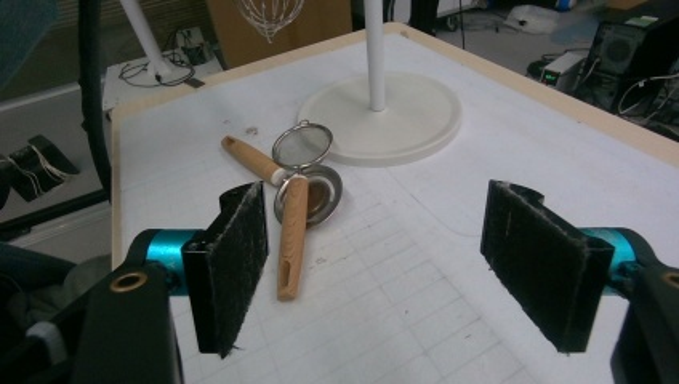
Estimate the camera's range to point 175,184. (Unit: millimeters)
Its depth is about 397 mm.
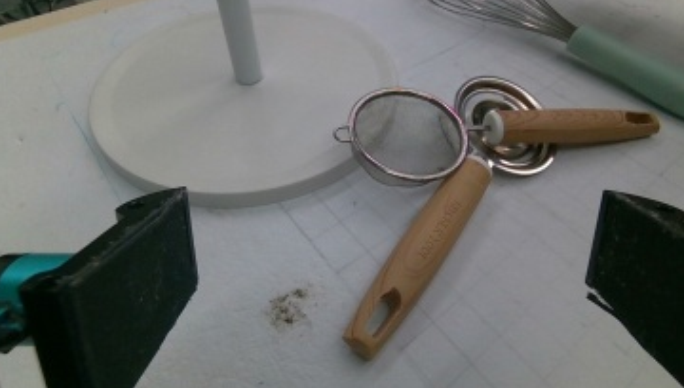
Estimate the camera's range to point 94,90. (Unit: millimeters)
Its depth is about 277 mm.
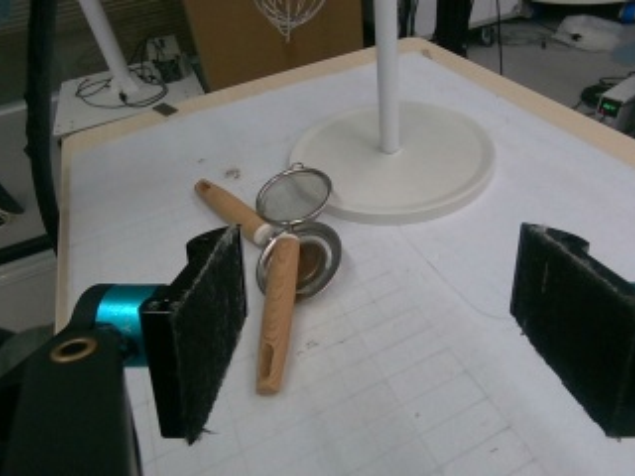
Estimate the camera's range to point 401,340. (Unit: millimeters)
Its depth is about 285 mm.
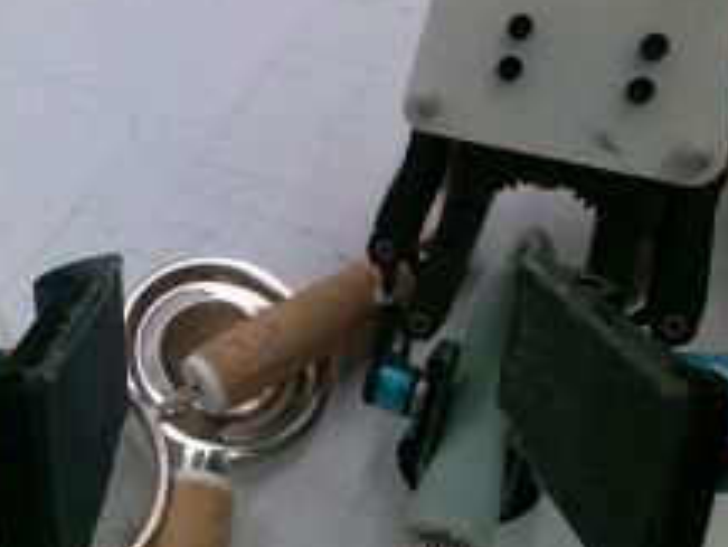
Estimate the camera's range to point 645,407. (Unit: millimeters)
Its depth is about 77 mm.
